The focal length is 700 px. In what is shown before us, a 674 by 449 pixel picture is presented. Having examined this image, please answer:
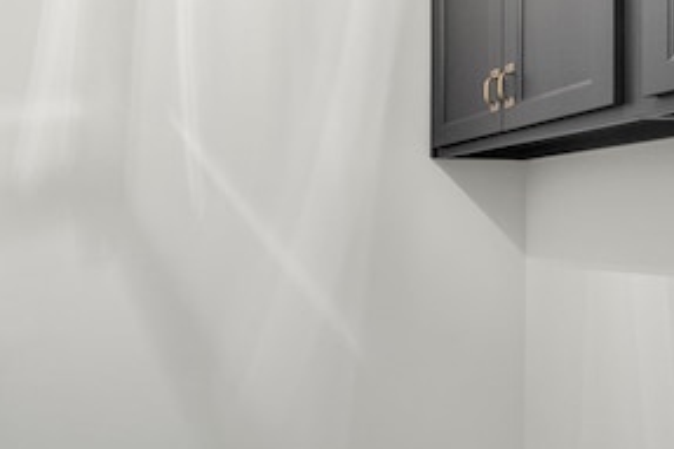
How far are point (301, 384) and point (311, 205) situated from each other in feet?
1.70

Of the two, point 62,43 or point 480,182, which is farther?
point 480,182

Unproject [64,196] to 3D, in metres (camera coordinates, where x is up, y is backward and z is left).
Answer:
(0.08, -1.85, 0.76)

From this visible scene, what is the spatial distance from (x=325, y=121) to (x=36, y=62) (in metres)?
0.84

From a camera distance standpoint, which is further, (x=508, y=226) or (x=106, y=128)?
(x=508, y=226)

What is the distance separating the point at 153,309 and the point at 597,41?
1.26 metres

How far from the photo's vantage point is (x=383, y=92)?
2.13 meters

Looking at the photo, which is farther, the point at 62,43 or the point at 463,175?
the point at 463,175

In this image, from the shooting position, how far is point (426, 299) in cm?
218

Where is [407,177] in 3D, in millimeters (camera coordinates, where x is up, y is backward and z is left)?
(141, -2159, -194)

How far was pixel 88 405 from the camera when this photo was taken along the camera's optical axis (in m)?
1.88

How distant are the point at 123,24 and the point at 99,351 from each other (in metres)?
0.92

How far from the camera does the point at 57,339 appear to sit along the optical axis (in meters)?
1.85

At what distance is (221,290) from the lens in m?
1.99

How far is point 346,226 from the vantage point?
2096 mm

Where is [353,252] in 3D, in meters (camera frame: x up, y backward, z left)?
(-0.08, -2.10, -0.04)

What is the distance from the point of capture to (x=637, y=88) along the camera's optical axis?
1.42 m

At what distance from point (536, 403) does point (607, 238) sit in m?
0.57

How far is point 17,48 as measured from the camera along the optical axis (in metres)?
1.80

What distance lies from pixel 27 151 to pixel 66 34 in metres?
0.35

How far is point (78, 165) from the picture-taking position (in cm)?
185
